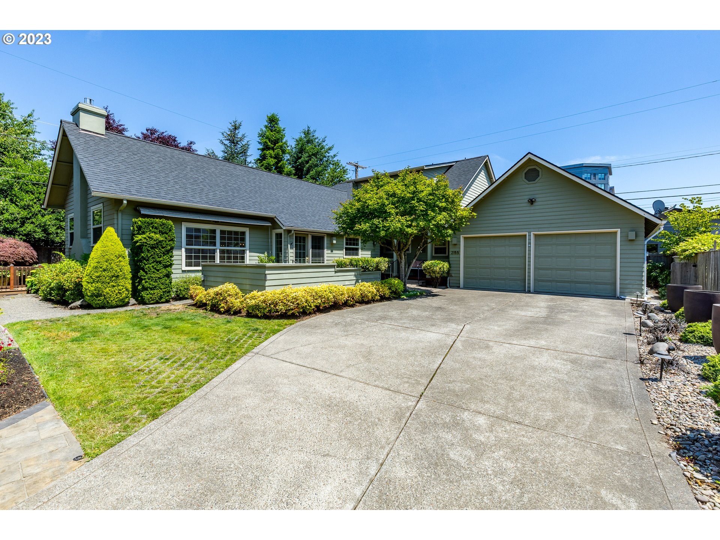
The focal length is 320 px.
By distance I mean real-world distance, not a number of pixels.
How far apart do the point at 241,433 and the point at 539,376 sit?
12.0 ft

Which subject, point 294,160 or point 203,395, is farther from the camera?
point 294,160

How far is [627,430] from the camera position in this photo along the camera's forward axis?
2943 mm

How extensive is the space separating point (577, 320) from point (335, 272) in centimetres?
652

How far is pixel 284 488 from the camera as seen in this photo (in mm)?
2152

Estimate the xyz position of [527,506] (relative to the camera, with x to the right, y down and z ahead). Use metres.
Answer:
(1.05, 1.49, 2.01)

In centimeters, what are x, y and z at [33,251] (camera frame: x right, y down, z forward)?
(-1674, -95, 1628)

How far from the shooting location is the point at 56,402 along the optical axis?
337cm

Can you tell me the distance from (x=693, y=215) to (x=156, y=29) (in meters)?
20.2

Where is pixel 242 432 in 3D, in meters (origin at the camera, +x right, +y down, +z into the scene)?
(-1.06, 1.47, 2.88)

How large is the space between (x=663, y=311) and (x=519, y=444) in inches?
398

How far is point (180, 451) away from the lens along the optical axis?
2.59 meters

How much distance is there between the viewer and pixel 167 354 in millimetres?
4871

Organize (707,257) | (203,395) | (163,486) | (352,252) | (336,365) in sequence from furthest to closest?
1. (352,252)
2. (707,257)
3. (336,365)
4. (203,395)
5. (163,486)

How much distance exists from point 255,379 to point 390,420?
74.2 inches

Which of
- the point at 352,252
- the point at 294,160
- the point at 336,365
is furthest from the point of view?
the point at 294,160

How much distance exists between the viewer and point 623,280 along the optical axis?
11.5 metres

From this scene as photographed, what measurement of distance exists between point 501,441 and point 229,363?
3.59m

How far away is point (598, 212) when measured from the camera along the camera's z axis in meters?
11.8

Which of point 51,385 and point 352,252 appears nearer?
point 51,385

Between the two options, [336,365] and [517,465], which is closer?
[517,465]

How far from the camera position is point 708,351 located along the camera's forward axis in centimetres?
527

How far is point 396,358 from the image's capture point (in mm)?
4812
